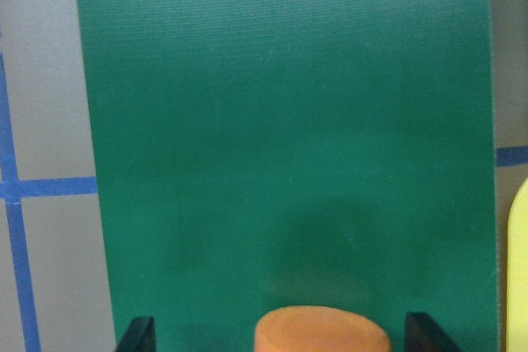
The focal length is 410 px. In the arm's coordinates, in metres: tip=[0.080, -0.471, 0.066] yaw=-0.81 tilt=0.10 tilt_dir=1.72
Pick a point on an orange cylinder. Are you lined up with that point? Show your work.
Orange cylinder: at (309, 346)
Spot straight below the gripper: (277, 324)
Error right in the picture ~ 0.011 m
Error up in the picture ~ 0.004 m
Picture right, in the arm's axes = (cos(yaw), sin(yaw)) = (cos(-0.81), sin(-0.81)) = (0.689, -0.724)
Picture up, in the arm's axes = (-sin(yaw), cos(yaw)) = (0.724, 0.689)
Move = error right * picture right + error up * picture up = 0.011 * (0.689, -0.724) + 0.004 * (0.724, 0.689) = (0.010, -0.005) m
Target = tip + move = (0.080, -0.471) + (0.010, -0.005) = (0.090, -0.476) m
Length of the move = sqrt(0.010**2 + (-0.005)**2) = 0.011 m
Lined up (within 0.02 m)? 0.011 < 0.02, so yes
